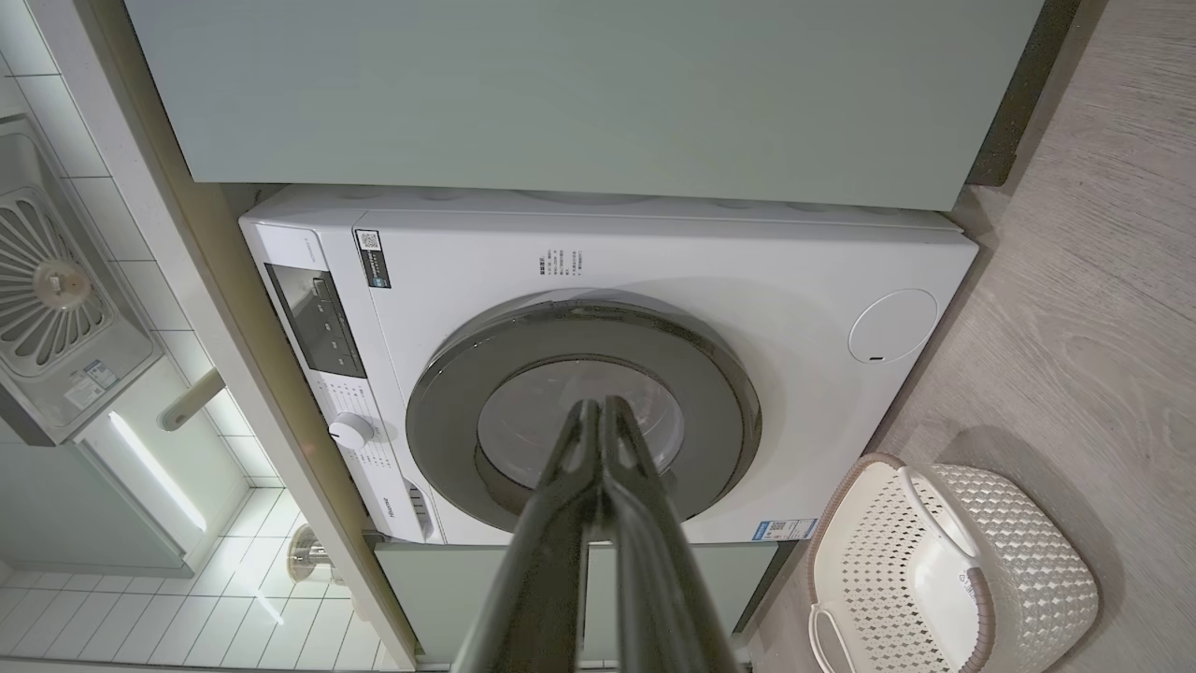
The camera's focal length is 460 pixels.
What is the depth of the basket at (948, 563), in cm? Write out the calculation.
Physical size ≈ 30.6 cm
Opposite edges: (808, 563), (1083, 563)
Size in pixels = 1083 − 808 = 275 px
Distance = focal length × physical size ÷ size in pixels = 460 × 30.6 ÷ 275 = 51.2 cm
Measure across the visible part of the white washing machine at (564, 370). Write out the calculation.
Physical size ≈ 82.5 cm
Opposite edges: (299, 361), (902, 382)
Size in pixels = √((902 − 299)² + (382 − 361)²) = 603 px
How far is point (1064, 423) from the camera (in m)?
0.44
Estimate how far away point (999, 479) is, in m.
0.46
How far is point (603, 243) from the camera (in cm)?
48.1
